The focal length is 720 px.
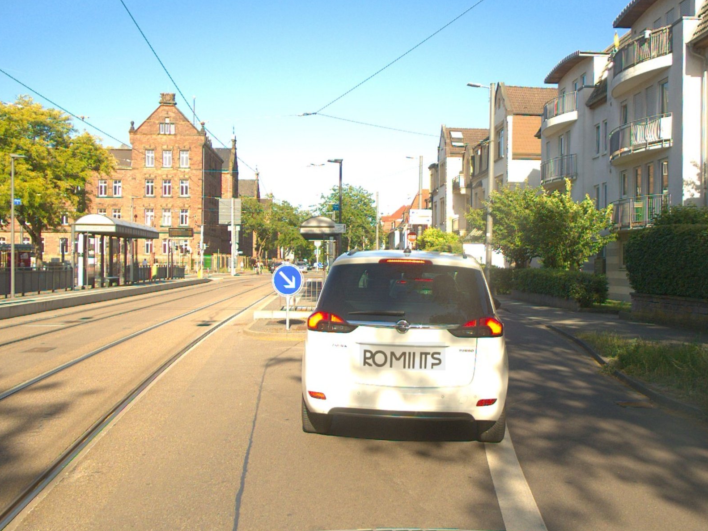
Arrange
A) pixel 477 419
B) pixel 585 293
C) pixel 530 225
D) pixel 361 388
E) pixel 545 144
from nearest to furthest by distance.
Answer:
pixel 361 388, pixel 477 419, pixel 585 293, pixel 530 225, pixel 545 144

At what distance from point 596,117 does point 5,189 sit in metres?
39.5

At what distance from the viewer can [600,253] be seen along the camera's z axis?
34.3 meters

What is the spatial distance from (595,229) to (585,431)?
22177mm

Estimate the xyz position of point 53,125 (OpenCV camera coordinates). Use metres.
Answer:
(-23.23, -10.36, 56.55)

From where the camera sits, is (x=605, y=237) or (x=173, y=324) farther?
(x=605, y=237)

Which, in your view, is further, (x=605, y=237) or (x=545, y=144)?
(x=545, y=144)

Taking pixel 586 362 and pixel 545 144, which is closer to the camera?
pixel 586 362

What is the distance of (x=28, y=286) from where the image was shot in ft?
86.6

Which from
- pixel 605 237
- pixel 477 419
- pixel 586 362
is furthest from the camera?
pixel 605 237

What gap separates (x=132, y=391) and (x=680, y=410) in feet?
20.9

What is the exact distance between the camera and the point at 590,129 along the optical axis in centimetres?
3426

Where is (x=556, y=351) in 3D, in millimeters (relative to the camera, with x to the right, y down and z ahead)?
(3740, 1518, 13275)

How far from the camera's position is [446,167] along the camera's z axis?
67323mm

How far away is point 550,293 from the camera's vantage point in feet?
85.5

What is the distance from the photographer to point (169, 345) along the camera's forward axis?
13.4 m

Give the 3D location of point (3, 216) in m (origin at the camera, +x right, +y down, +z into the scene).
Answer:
(-25.03, -3.37, 52.34)

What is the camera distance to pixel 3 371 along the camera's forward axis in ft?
33.5

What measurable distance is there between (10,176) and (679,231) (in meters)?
47.8

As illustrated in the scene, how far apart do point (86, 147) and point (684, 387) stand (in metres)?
54.1

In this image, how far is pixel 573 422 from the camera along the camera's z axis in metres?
7.23

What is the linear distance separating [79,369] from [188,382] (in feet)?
7.08

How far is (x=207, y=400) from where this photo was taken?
26.7 ft
